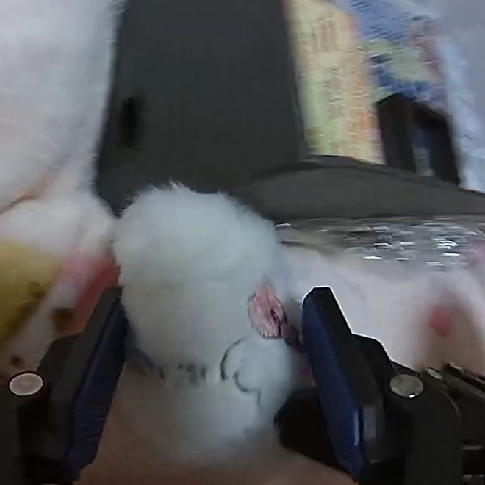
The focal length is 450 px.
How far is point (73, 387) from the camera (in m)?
0.077
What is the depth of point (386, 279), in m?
0.198
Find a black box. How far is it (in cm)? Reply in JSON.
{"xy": [206, 111], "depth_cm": 12.0}
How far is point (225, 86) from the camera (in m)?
0.114
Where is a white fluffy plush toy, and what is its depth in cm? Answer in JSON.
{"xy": [214, 360], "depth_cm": 10.4}
